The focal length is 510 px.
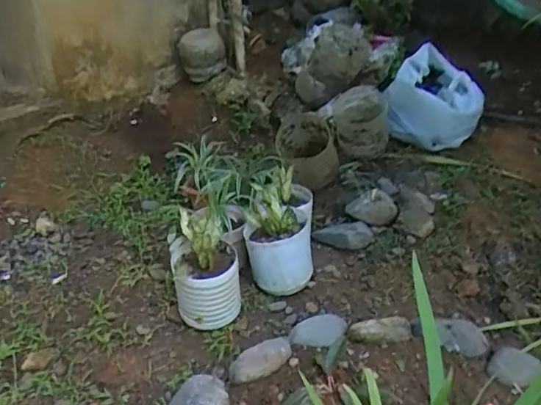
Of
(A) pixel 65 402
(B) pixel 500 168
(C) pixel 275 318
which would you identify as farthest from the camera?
(B) pixel 500 168

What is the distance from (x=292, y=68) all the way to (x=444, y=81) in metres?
0.627

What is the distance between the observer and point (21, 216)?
1510 millimetres

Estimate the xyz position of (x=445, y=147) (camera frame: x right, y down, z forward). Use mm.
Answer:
(561, -175, 1625)

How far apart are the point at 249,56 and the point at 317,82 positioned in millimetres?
421

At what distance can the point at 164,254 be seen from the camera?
1415 millimetres

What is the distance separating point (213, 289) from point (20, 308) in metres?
0.502

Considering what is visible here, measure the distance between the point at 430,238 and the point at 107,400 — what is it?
89.2 centimetres

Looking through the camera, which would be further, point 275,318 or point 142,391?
point 275,318

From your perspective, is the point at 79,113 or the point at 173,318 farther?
the point at 79,113

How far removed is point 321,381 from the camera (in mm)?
953

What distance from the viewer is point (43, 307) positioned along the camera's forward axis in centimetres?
126.4

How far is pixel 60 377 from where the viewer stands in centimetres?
107.6

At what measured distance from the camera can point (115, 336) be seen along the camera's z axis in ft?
3.860

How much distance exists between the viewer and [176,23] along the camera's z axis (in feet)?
6.597

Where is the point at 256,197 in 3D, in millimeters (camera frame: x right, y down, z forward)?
(-36, -13, 1349)

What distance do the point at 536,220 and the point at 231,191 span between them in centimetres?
82.3

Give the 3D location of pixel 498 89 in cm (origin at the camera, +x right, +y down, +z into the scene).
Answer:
(82.7, -41.2, 183.9)

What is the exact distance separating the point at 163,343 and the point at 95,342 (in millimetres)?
156

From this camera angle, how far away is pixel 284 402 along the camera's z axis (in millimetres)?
923

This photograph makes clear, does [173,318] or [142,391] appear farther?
[173,318]

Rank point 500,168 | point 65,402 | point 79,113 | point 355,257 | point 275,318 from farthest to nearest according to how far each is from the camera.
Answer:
point 79,113, point 500,168, point 355,257, point 275,318, point 65,402

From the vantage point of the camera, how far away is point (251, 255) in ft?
3.953
